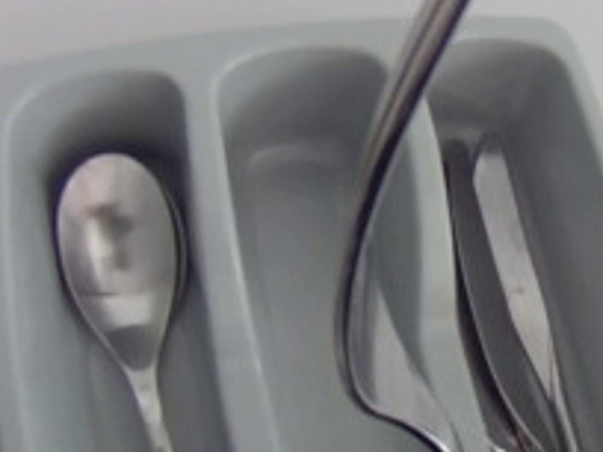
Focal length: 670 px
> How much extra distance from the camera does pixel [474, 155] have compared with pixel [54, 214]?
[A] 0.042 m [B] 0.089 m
[A]
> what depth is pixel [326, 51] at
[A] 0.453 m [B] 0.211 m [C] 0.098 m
[B]
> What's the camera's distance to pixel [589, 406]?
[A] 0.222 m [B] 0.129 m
[A]
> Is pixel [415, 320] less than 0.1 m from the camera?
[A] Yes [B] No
[B]
